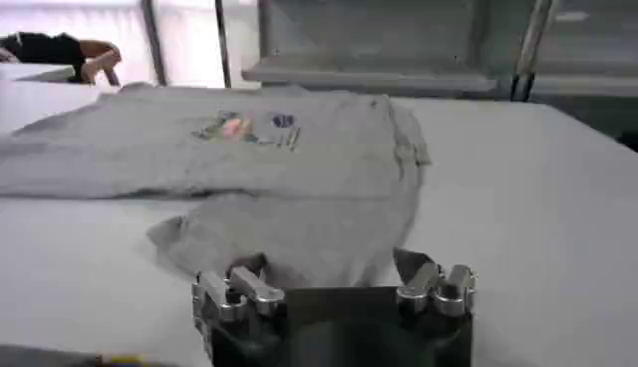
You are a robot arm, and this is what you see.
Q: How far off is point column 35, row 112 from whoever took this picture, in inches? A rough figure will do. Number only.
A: 20
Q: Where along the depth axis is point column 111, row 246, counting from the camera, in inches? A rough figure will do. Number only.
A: 9
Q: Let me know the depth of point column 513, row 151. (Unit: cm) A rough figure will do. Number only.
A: 39
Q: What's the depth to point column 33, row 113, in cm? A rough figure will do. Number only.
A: 49
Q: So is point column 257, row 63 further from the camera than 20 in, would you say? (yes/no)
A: Yes
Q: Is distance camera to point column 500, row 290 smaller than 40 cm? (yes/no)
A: Yes
